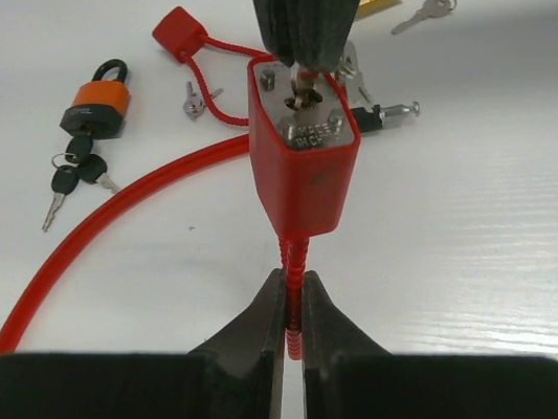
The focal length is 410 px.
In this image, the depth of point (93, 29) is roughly 15.7 in.
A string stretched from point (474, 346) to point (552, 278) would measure 2.1 in.
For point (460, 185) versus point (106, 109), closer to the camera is point (460, 185).
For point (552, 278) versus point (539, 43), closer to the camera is point (552, 278).
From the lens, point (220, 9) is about 13.9 in away.
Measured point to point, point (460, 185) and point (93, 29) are 14.3 in apart.
